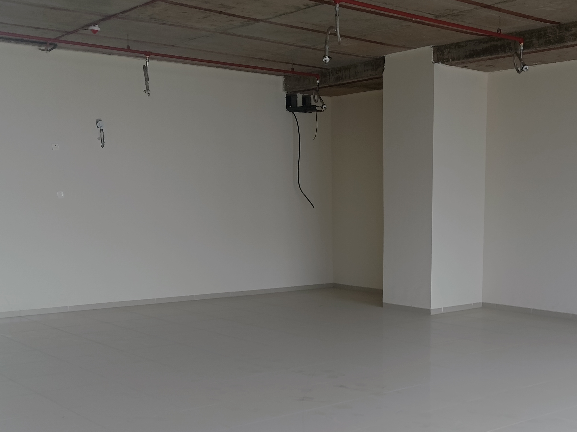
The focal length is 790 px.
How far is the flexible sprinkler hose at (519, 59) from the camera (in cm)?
815.0
